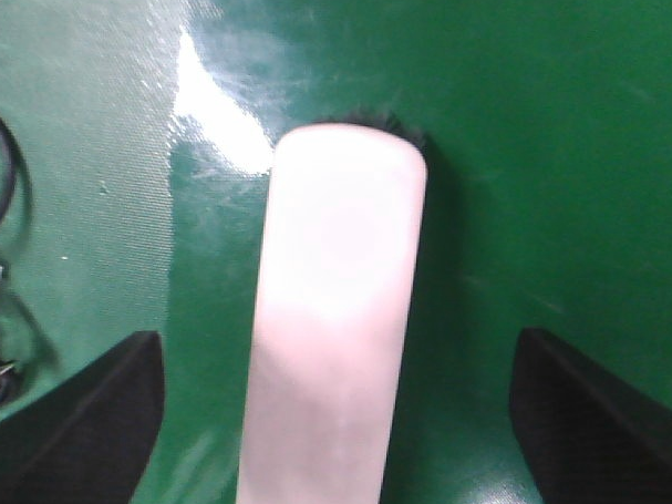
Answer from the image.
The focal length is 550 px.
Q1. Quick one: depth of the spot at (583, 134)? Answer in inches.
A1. 7 in

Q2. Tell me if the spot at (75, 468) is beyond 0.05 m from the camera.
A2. yep

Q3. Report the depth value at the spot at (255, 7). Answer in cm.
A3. 18 cm

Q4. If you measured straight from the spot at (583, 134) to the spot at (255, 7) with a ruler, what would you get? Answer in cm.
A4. 12 cm

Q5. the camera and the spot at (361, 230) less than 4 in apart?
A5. nope

